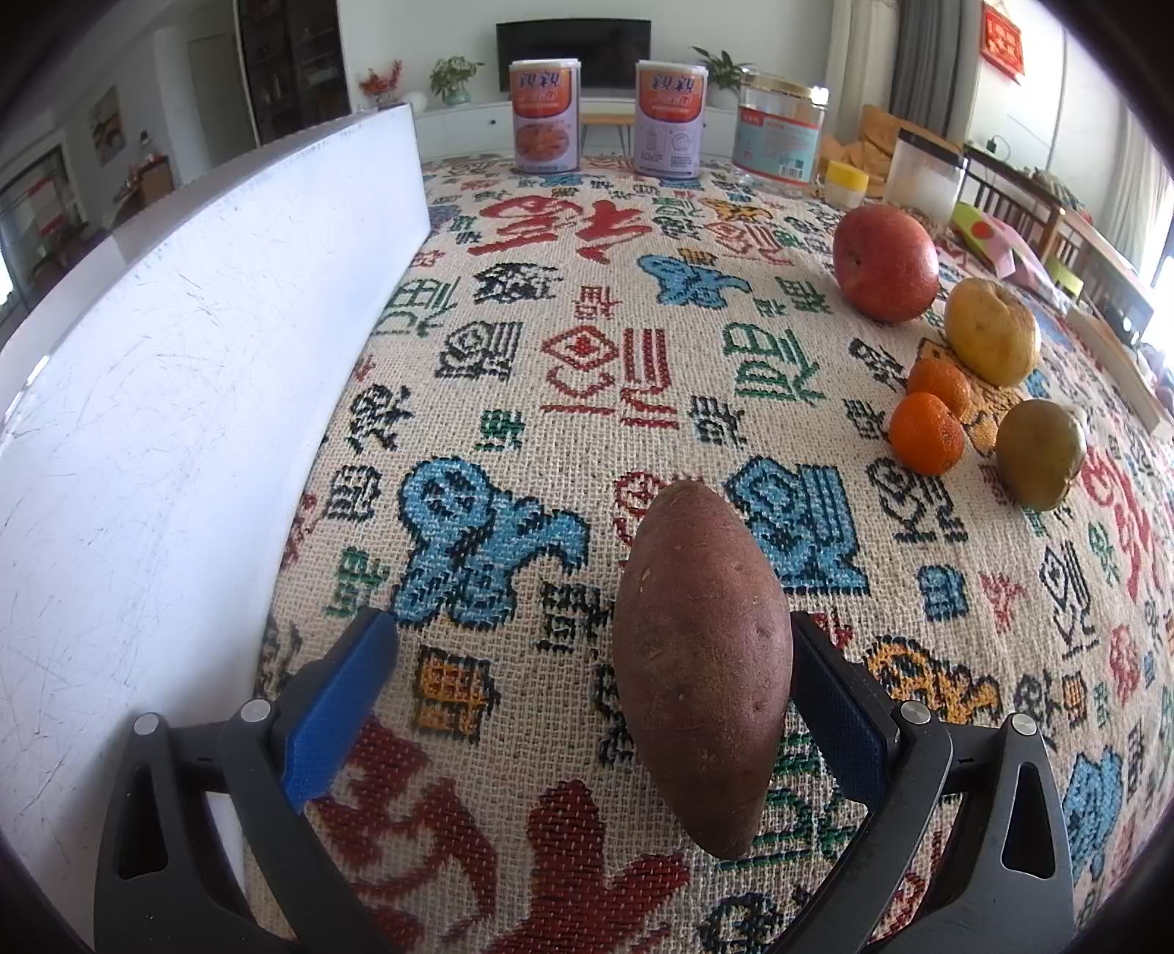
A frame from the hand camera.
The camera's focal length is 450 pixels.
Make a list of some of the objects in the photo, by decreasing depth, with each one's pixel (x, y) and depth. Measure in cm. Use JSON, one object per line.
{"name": "small yellow-lidded jar", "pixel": [845, 186], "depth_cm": 32.8}
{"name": "orange and white can", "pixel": [668, 130], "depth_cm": 30.5}
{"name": "red apple", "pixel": [886, 266], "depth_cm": 17.1}
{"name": "small orange tangerine", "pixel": [938, 377], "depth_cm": 14.8}
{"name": "small orange tangerine", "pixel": [924, 434], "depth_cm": 12.9}
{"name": "brown sweet potato", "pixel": [702, 638], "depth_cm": 7.6}

